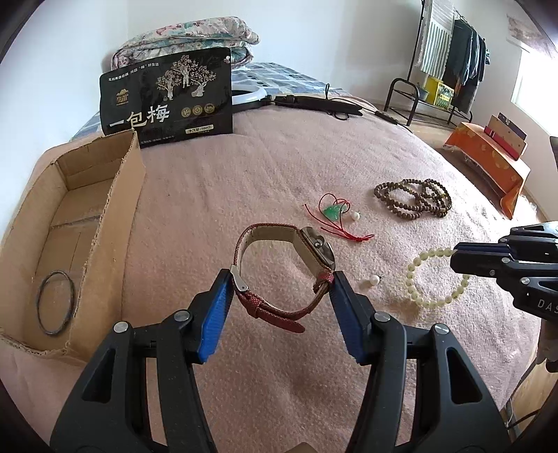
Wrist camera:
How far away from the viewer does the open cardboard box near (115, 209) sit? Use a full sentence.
Along the camera's viewing axis, the open cardboard box near (115, 209) is 13.9 centimetres out.
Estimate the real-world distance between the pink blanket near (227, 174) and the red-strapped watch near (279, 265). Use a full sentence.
Measured in 3D, the distance from the pink blanket near (227, 174) to the red-strapped watch near (279, 265) is 13.7 centimetres.
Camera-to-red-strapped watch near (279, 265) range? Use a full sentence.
From the lens, the red-strapped watch near (279, 265) is about 17.6 centimetres away.
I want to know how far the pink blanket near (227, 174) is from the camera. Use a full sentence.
From the viewpoint of this photo, the pink blanket near (227, 174) is 25.4 centimetres away.
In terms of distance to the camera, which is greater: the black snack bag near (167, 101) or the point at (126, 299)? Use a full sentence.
Comparing the point at (126, 299) and the black snack bag near (167, 101), the more distant object is the black snack bag near (167, 101).
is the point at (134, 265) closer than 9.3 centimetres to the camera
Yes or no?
No
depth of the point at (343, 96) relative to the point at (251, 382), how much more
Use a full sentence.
Measured from the camera, the point at (343, 96) sits behind the point at (251, 382) by 47.5 centimetres.
